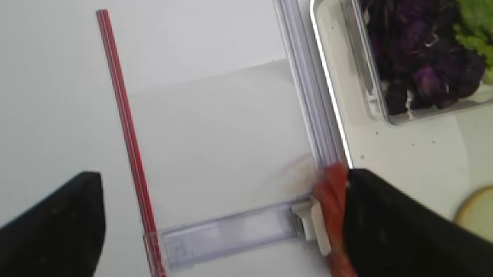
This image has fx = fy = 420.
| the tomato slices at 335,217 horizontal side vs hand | Right |
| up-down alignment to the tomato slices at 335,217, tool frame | 12.5 cm down |
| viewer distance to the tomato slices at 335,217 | 31.6 cm |
